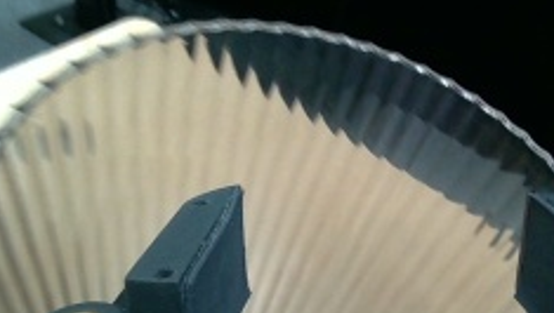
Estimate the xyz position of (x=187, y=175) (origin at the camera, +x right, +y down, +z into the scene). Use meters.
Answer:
(-0.040, 0.009, 0.242)

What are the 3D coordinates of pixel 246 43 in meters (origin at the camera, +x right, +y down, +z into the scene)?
(-0.012, -0.047, 0.224)

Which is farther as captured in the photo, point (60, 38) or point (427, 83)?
point (60, 38)

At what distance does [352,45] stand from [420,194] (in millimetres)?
77

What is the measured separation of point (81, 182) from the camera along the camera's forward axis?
7.46 inches

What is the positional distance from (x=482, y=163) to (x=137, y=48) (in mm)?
151

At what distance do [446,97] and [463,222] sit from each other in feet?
0.195

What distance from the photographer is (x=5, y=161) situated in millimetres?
148

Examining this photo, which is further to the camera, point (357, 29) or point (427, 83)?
point (357, 29)

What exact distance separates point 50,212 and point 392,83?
14.9 centimetres

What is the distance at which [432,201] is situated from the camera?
241mm

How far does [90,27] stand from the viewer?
1.700 m

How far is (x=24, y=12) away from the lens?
175.0 cm

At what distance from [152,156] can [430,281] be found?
0.475ft

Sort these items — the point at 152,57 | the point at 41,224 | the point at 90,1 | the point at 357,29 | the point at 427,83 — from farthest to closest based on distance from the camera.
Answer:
the point at 90,1, the point at 357,29, the point at 427,83, the point at 152,57, the point at 41,224

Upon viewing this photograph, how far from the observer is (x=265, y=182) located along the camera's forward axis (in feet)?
0.854

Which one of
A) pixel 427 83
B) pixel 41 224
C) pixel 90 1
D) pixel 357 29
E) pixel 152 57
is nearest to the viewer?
pixel 41 224

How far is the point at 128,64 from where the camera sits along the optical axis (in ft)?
0.650

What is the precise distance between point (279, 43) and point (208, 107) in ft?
0.136

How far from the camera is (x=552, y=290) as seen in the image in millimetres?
84

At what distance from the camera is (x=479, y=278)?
22.8 centimetres

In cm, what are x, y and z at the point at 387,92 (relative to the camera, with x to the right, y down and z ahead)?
(5.2, -2.9, 23.6)

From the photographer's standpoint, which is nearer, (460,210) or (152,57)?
(152,57)
